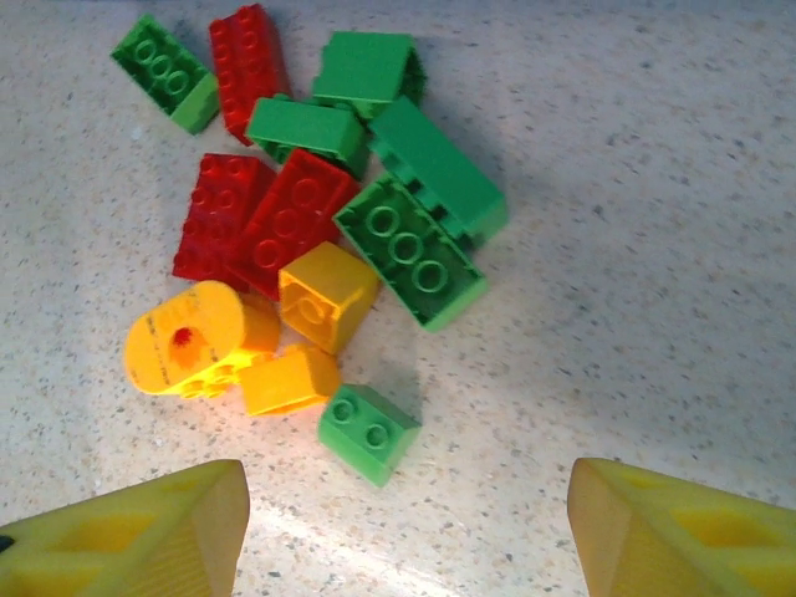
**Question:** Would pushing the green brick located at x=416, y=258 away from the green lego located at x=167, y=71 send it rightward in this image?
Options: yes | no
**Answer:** yes

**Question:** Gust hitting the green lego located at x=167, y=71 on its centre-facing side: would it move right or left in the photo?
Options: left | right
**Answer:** left

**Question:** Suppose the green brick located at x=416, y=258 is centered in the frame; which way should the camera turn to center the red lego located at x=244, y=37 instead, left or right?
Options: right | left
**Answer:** left

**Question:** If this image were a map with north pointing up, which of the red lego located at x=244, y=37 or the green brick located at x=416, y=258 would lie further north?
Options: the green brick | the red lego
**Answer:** the red lego

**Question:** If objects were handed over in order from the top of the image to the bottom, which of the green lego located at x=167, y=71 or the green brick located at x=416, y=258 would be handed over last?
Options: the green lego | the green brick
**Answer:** the green brick

